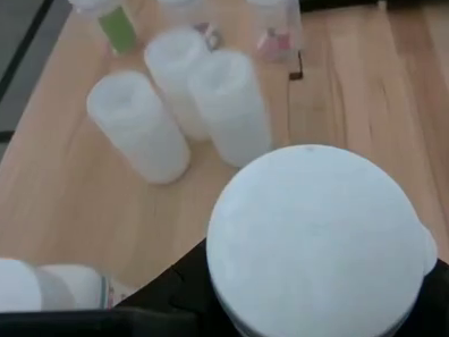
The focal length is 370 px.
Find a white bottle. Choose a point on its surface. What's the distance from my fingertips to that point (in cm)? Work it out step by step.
Where the fingertips would meet: pixel (296, 239), depth ~ 11.0 cm
White bottle: pixel (126, 109), depth ~ 17.3 cm
Ahead = object depth - fingertip depth = 17.3 - 11.0 = 6.3 cm
Right of the fingertips ~ -7.4 cm
Down from the fingertips ~ -5.0 cm
Distance = sqrt(ahead**2 + right**2 + down**2) = sqrt(6.3**2 + (-7.4)**2 + (-5.0)**2) = 10.9 cm
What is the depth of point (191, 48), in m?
0.18
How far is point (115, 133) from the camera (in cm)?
17.8
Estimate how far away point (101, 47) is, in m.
0.29
